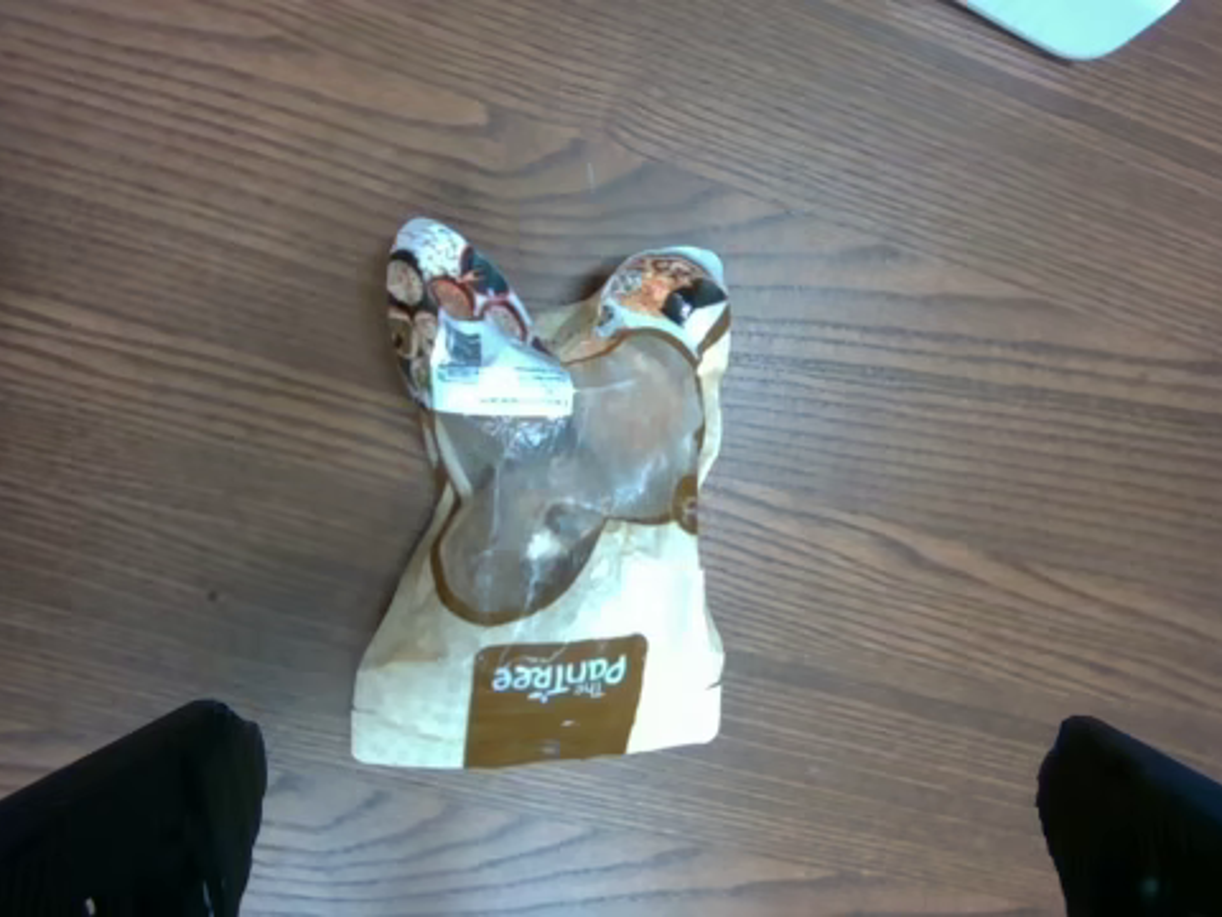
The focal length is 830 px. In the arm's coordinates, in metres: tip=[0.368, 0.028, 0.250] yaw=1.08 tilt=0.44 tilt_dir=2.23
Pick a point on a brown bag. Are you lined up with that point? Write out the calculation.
Brown bag: pixel (553, 546)
Spot straight below the gripper: (530, 519)
Error right in the picture: about 0.009 m
Error up in the picture: about -0.010 m
Picture right, in the arm's axes = (cos(yaw), sin(yaw)) = (cos(1.08), sin(1.08)) = (0.471, 0.882)
Picture up, in the arm's axes = (-sin(yaw), cos(yaw)) = (-0.882, 0.471)
Move = error right * picture right + error up * picture up = 0.009 * (0.471, 0.882) + (-0.010) * (-0.882, 0.471) = (0.013, 0.003) m
Goal = tip + move = (0.368, 0.028) + (0.013, 0.003) = (0.381, 0.031) m
Distance to move = sqrt(0.013^2 + 0.003^2) = 0.013 m
Lined up (within 0.02 m)? 0.013 < 0.02, so yes
